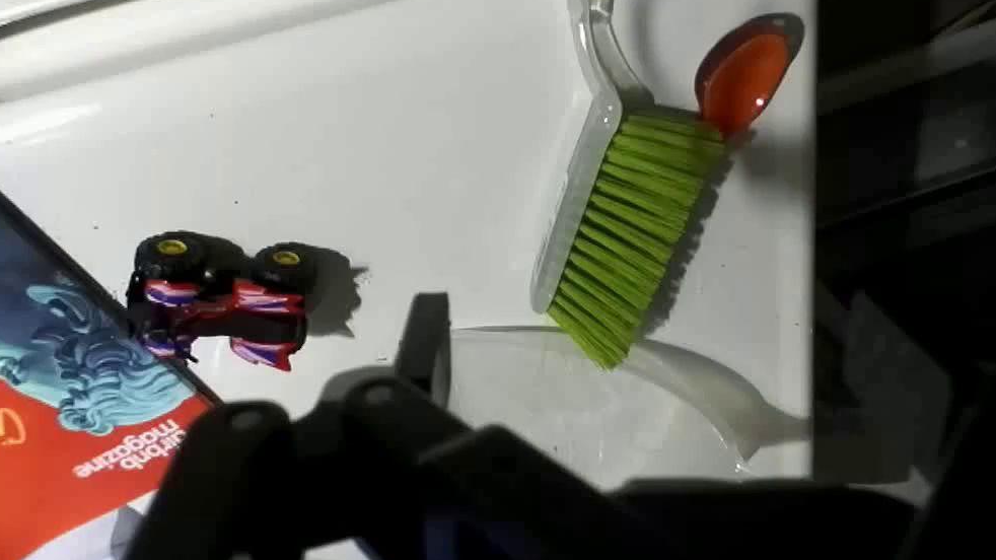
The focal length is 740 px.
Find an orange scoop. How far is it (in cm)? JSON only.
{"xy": [747, 79], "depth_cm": 37.0}
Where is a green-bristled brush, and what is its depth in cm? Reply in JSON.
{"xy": [635, 230], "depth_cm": 36.0}
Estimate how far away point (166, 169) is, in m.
0.344
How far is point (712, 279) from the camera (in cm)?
43.5
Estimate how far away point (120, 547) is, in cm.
44.7
